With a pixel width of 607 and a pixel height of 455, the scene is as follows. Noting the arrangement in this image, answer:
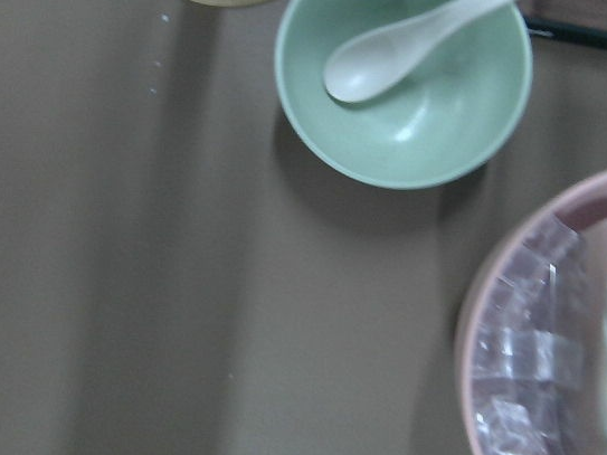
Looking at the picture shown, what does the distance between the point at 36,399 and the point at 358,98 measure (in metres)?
0.27

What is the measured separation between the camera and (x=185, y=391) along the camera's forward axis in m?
0.32

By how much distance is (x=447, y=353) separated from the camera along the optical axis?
32.1 centimetres

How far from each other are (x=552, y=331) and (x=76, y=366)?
27.3cm

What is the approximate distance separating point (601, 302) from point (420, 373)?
11.5 centimetres

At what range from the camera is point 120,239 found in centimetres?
32.1

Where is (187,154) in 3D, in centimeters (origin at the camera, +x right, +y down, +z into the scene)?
(-7.2, -4.5, 32.3)

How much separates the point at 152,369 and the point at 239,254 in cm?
8.7

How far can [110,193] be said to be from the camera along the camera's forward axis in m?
0.32

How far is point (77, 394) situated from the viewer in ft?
1.04

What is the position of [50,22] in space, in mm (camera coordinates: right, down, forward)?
(-158, -128, 324)

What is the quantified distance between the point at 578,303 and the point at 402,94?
0.16 m

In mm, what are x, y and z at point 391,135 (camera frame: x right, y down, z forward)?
(55, -57, 319)

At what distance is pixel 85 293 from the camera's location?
320 mm

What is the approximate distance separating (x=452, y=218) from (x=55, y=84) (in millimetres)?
261

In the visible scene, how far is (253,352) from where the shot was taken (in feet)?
1.05

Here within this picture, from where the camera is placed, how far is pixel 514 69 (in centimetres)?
27.7

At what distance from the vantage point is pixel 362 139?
31.7 cm
